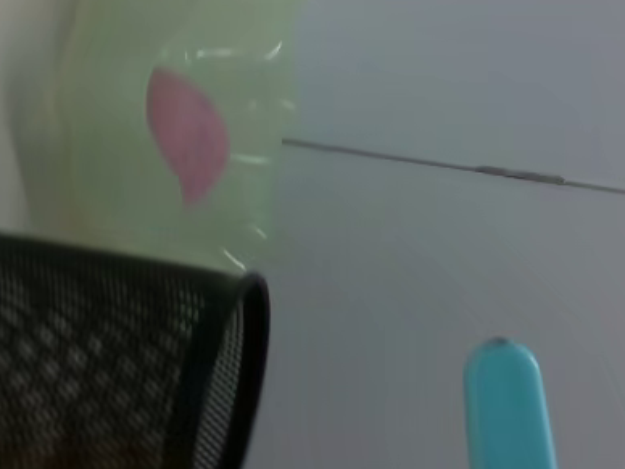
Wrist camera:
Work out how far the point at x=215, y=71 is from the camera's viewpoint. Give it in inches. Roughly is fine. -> approx. 20in
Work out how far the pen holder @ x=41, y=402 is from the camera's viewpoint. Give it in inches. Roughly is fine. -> approx. 10in
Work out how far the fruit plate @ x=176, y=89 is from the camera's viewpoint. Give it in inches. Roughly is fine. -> approx. 16in
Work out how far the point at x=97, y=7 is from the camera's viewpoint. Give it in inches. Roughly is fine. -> approx. 14in
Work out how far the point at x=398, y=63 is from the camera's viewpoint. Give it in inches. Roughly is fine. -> approx. 25in
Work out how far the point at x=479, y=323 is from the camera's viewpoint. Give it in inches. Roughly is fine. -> approx. 19in
